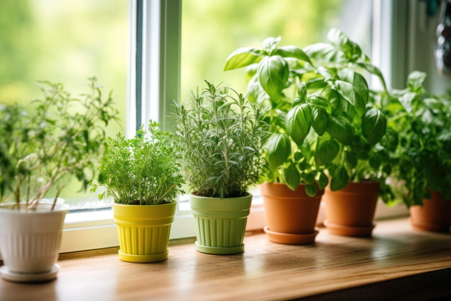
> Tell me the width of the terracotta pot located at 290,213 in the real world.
Best guess: 130 mm.
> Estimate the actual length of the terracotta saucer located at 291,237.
87 mm end to end.
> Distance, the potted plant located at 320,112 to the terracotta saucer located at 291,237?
About 253 mm.
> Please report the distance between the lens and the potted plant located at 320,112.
Around 1070 mm.
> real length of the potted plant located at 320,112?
I'd put the potted plant located at 320,112 at 355 mm.
